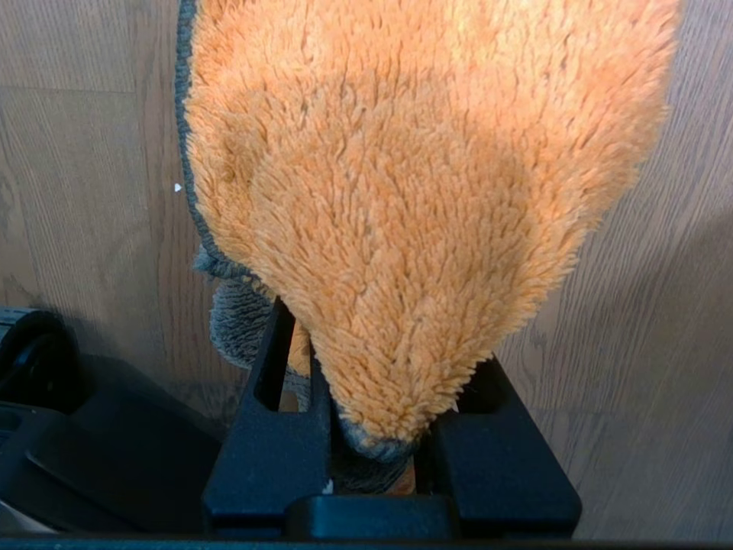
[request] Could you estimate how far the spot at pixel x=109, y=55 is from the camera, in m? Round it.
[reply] Around 0.39 m
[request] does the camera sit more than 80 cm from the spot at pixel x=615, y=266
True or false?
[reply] False
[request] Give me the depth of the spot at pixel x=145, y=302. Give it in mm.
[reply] Around 489 mm
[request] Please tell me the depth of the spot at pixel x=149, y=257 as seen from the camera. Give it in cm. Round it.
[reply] Around 47 cm
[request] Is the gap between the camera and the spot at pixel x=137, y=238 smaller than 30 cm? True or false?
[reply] False
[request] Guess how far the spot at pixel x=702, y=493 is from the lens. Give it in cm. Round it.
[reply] Around 59 cm
